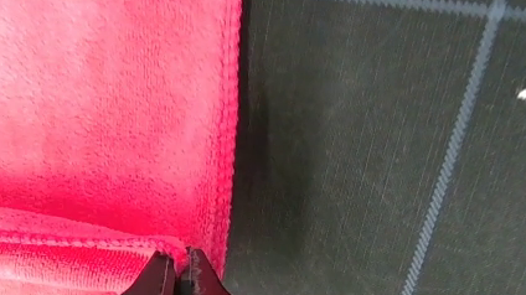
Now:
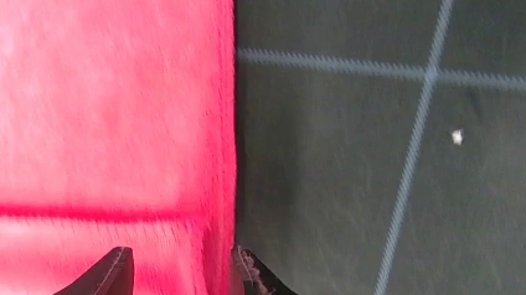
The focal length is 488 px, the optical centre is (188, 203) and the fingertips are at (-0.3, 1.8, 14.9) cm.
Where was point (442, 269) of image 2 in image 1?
[490, 260]
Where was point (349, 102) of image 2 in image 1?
[387, 48]
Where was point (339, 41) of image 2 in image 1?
out of view
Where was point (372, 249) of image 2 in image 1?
[405, 232]
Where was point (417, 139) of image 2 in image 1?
[471, 96]
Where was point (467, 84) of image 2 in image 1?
out of view
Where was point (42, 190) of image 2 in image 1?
[17, 150]
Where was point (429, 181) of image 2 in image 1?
[484, 150]
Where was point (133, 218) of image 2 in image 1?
[121, 188]
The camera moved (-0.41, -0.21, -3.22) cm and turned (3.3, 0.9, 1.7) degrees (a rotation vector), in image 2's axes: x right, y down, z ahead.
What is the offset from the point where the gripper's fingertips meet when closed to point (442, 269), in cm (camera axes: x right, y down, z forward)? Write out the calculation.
Match in image 1: (490, 260)
Lens distortion: small
Without the rotation = (490, 260) rotated by (-3.3, -0.9, -1.7) degrees = (484, 279)
Shift in x = 484 - 442 = 42 px
Pixels from centre = 484 - 188 = 296 px
Depth = (focal length * move right - pixels from centre * move ahead) / shift = (488 * (-0.41) - 296 * (-3.22)) / 42 = (-200.08 - (-953.12)) / 42 = 753.04 / 42 = 17.9 cm
Right of the camera = (x - centre x) * depth / focal length = (442 - 188) * 17.9 / 488 = 9.3 cm
Down from the camera = (y - centre y) * depth / focal length = (269 - 203) * 17.9 / 488 = 2.4 cm
Offset = (right, down, depth) - fingertips = (9.3, 2.4, 17.9) - (-0.3, 1.8, 14.9) = (9.6, 0.6, 3.0) cm
Would closing now pinch that exact spot? no
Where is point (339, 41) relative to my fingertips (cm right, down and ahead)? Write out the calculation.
Match in image 1: out of view, so can't triangulate
Estimated depth ≈ 17.0 cm
Right of the camera = (x - centre x) * depth / focal length = (339 - 188) * 17.0 / 488 = 5.3 cm
Down from the camera = (y - centre y) * depth / focal length = (41 - 203) * 17.0 / 488 = -5.6 cm
Offset = (right, down, depth) - fingertips = (5.3, -5.6, 17.0) - (-0.3, 1.8, 14.9) = (5.6, -7.4, 2.1) cm
Would closing now pinch that exact spot? no
